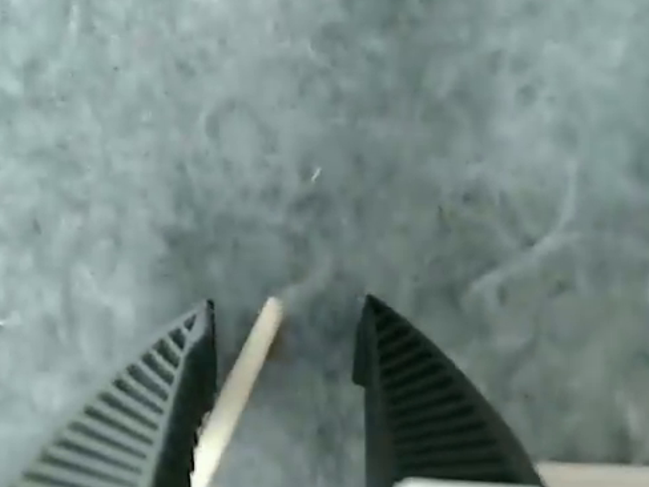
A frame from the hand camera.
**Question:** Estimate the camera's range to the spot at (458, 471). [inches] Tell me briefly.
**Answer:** The z-distance from the camera to the spot at (458, 471) is 3.4in.

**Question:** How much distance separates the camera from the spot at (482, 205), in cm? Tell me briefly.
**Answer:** Seen from the camera, the spot at (482, 205) lies at a depth of 14.1cm.

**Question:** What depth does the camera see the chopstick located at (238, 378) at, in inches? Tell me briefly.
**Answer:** Relative to the camera, the chopstick located at (238, 378) sits at a depth of 5.2in.

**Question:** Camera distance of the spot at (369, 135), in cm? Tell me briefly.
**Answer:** The camera is separated from the spot at (369, 135) by 13.8cm.

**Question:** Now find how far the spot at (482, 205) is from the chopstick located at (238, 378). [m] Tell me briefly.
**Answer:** A string stretched from the chopstick located at (238, 378) to the spot at (482, 205) would measure 0.068m.

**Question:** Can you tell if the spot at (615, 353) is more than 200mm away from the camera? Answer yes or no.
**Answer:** No.

